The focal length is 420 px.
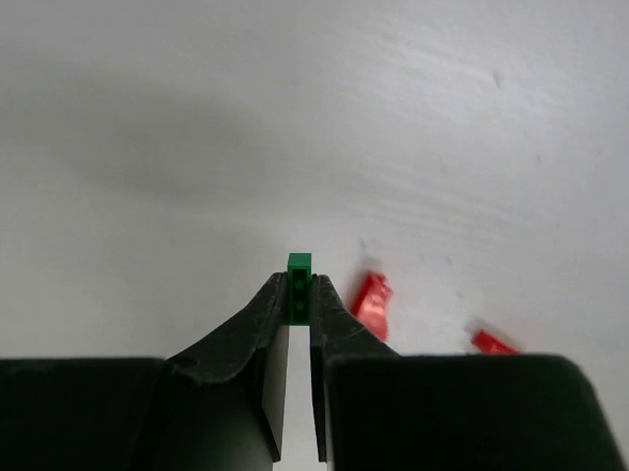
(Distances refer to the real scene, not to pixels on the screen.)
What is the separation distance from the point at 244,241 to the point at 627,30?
0.190 m

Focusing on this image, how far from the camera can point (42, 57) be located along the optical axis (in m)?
0.174

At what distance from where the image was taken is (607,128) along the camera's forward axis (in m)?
0.188

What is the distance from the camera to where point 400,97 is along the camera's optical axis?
0.182m

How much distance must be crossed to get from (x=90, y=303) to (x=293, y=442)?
0.133 meters

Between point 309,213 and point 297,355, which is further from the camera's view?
point 297,355

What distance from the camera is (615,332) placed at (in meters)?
0.219

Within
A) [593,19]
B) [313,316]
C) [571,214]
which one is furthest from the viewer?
[571,214]

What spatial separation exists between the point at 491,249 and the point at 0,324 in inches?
9.76

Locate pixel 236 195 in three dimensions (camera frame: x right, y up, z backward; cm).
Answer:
(-3.6, 1.8, -19.3)

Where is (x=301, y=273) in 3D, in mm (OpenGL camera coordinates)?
(-4, -13, -140)

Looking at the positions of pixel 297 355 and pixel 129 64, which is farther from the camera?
pixel 297 355

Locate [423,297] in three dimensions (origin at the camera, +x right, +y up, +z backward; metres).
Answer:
(0.055, -0.031, -0.210)

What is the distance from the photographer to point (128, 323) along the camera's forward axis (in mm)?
210

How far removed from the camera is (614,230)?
202mm

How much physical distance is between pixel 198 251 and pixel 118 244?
38 millimetres

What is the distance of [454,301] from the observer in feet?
0.693

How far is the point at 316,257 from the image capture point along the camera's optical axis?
0.202 metres

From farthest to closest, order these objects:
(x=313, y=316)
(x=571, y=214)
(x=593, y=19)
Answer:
(x=571, y=214)
(x=593, y=19)
(x=313, y=316)

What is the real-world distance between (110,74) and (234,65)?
53 mm

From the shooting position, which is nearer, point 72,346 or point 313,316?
point 313,316

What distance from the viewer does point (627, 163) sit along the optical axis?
0.193 meters

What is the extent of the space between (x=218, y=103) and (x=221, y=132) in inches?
0.50
